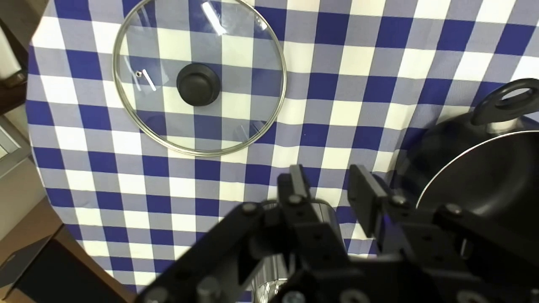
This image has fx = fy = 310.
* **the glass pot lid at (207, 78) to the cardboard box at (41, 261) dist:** 0.72 m
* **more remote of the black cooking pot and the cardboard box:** the cardboard box
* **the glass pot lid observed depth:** 0.41 m
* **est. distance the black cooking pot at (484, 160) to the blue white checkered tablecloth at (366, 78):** 0.26 m
